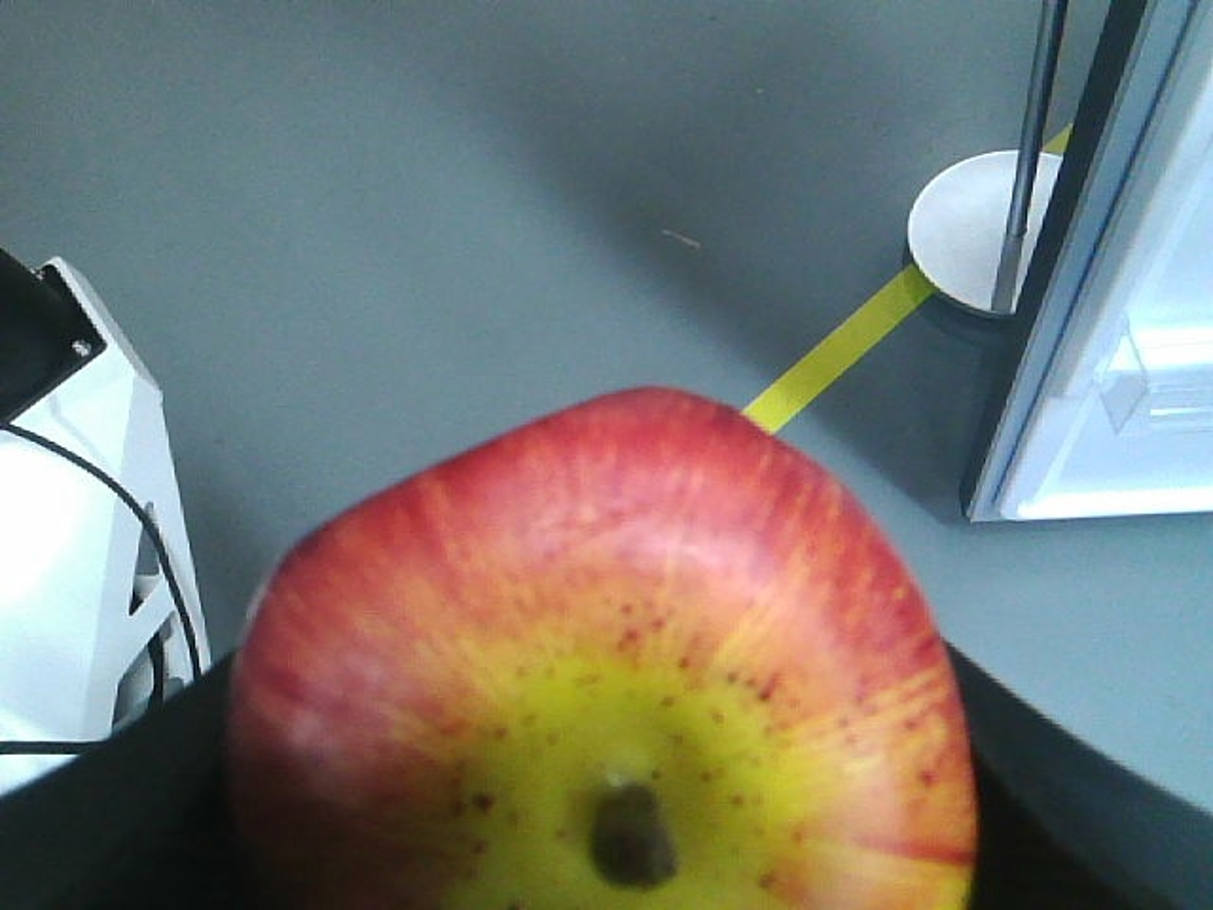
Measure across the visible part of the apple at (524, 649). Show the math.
True span ≈ 6.4 cm
Edges: (241, 649), (942, 649)
Apparent span = 942 − 241 = 701 px
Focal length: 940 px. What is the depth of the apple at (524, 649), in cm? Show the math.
Distance = focal length × true span ÷ apparent span = 940 × 6.4 ÷ 701 = 8.6 cm
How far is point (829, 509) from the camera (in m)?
0.09
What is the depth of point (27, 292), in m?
0.54
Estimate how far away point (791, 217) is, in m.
1.41
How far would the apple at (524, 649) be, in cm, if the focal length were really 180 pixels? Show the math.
Distance = focal length × true span ÷ apparent span = 180 × 6.4 ÷ 701 = 1.6 cm
